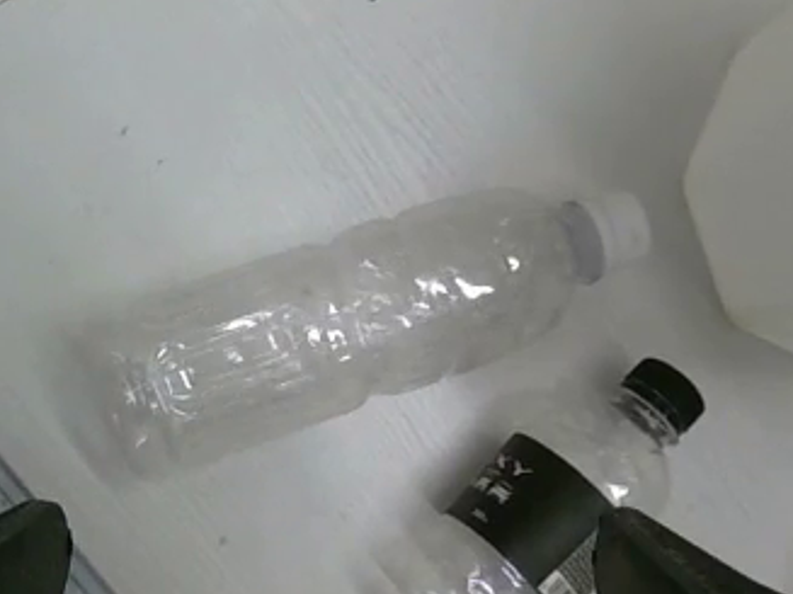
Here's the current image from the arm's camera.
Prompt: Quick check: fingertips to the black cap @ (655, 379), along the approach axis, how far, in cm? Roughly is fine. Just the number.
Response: 16

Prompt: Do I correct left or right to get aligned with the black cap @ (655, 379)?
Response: right

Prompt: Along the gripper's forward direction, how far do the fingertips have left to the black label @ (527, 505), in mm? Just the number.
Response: 113

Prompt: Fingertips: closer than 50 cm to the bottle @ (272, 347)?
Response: yes

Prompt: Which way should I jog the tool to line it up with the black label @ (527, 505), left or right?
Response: right

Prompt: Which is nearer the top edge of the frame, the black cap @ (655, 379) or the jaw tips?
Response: the black cap @ (655, 379)

